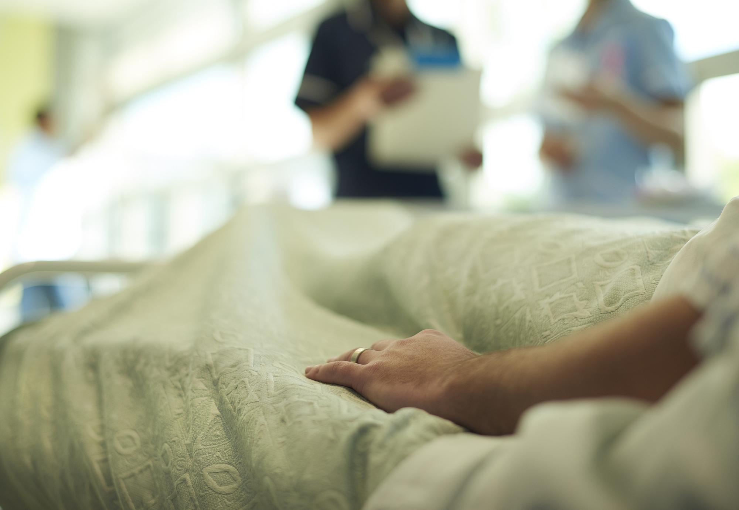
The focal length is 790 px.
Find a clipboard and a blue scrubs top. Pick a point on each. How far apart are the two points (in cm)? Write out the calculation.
Clipboard: pixel (428, 122), depth ≈ 190.0 cm
Blue scrubs top: pixel (351, 65), depth ≈ 208.7 cm
Difference in the image plane ≈ 26.0 cm
Depth difference = 208.7 - 190.0 = 18.7 cm
Total distance = √(difference in the image plane² + depth difference²) = √(26.0² + 18.7²) = 32.0 cm
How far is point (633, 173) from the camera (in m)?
2.20
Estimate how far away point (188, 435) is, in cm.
96.8
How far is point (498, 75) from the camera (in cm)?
306.4
